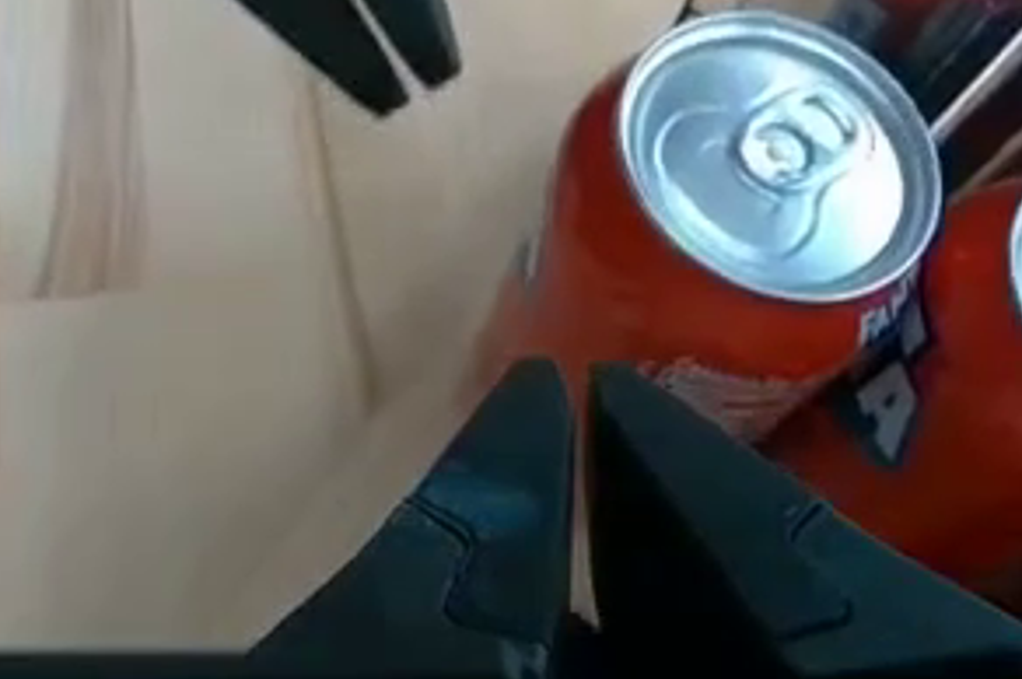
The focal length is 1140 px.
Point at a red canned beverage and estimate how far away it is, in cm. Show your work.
Location: (719, 257)
Edge pixels: (558, 161), (899, 299)
Apparent span = √((899 − 558)² + (299 − 161)²) = 368 px
Actual span ≈ 5.9 cm
Depth = focal length × actual span ÷ apparent span = 1140 × 5.9 ÷ 368 = 18.3 cm
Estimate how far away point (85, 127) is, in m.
0.351
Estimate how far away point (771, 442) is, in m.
0.242
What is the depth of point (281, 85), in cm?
37.0
